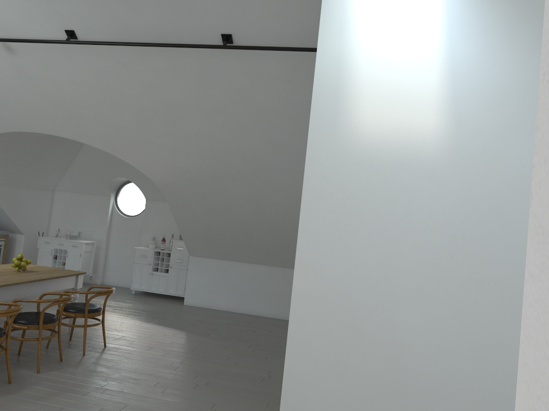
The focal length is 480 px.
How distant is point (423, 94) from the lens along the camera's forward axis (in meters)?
3.29

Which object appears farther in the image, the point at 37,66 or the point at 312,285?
the point at 37,66

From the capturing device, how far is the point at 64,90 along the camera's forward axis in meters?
6.23

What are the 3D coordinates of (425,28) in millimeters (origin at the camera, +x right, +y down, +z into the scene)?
(1058, -1142, 3319)

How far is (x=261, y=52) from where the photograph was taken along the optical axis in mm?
5165

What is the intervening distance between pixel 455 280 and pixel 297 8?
3014 mm

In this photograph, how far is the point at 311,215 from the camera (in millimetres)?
3370

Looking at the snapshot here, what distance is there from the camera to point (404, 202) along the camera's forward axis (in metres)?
3.25

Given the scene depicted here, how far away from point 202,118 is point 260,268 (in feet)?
11.4

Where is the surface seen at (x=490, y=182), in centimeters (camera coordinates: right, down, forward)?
(144, -6, 316)

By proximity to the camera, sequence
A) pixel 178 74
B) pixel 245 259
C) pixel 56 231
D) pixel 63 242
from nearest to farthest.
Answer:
pixel 178 74 → pixel 245 259 → pixel 63 242 → pixel 56 231

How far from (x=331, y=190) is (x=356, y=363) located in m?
1.19

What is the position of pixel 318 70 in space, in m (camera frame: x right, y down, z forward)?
(0.32, -0.88, 3.45)

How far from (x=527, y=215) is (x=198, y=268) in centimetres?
662

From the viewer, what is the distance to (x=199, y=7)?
16.1 feet

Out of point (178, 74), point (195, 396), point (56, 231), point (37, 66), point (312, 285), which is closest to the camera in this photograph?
point (312, 285)

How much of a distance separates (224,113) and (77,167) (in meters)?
5.03

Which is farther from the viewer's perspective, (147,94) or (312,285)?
(147,94)

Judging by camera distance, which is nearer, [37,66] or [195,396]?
[195,396]

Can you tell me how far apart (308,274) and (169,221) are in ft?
22.5

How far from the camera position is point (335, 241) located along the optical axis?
332 centimetres

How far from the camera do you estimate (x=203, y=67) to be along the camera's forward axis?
547 cm

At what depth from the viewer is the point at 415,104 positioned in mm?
3291
